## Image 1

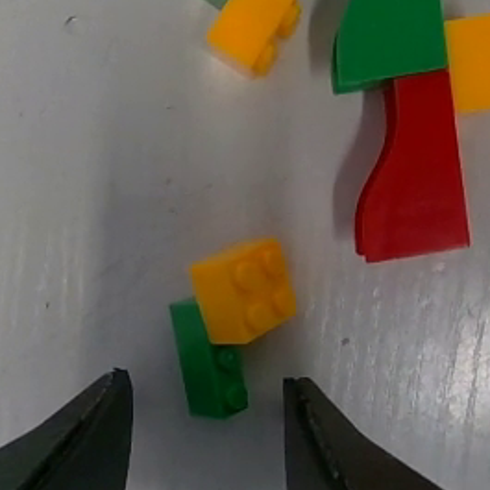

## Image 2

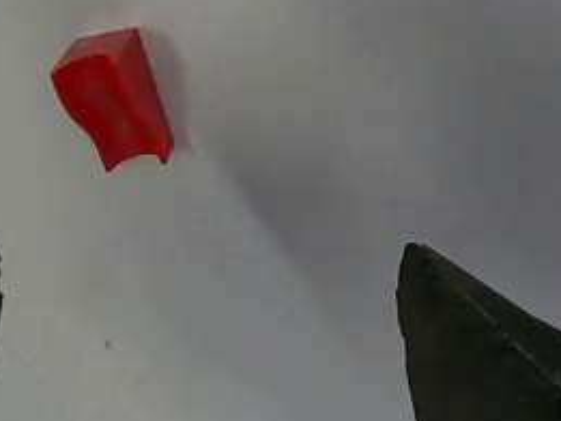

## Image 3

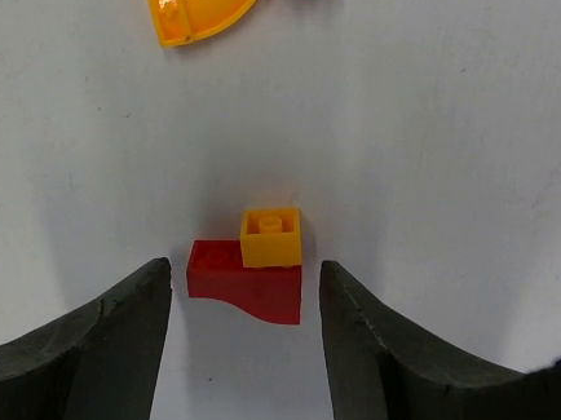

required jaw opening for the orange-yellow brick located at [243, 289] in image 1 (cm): 1.8
